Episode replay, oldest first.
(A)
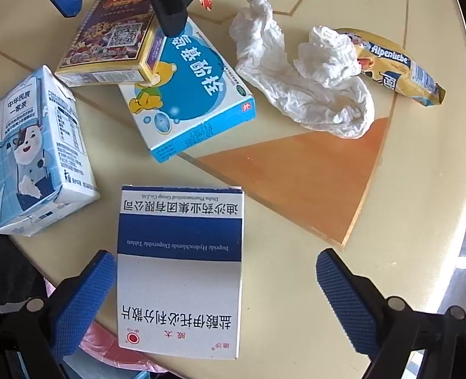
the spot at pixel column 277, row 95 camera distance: 13.2 centimetres
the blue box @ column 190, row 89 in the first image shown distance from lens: 12.4 centimetres
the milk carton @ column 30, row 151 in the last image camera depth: 9.5 centimetres
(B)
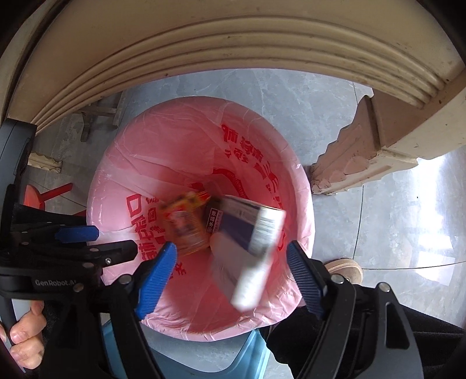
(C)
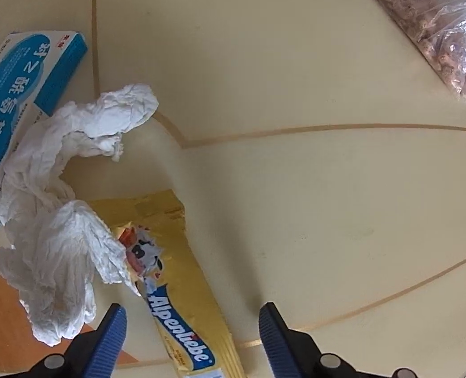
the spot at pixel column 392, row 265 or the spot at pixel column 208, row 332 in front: The spot at pixel column 208, row 332
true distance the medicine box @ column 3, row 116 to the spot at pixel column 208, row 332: 14.2 centimetres
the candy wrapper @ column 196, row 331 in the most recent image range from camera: 8.8 centimetres
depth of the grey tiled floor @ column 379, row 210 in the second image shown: 34.7 centimetres
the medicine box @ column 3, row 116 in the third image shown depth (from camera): 10.1 centimetres
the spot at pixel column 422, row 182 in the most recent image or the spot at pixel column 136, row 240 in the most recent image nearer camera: The spot at pixel column 136, row 240 in the most recent image
